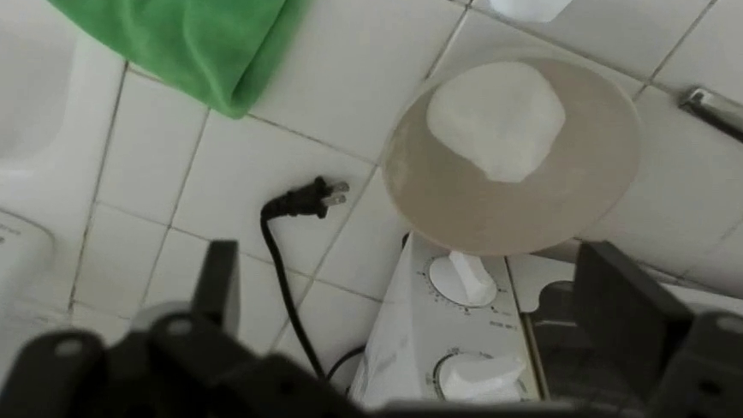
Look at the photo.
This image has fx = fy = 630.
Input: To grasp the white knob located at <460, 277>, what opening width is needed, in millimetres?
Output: Best guess: 28 mm.
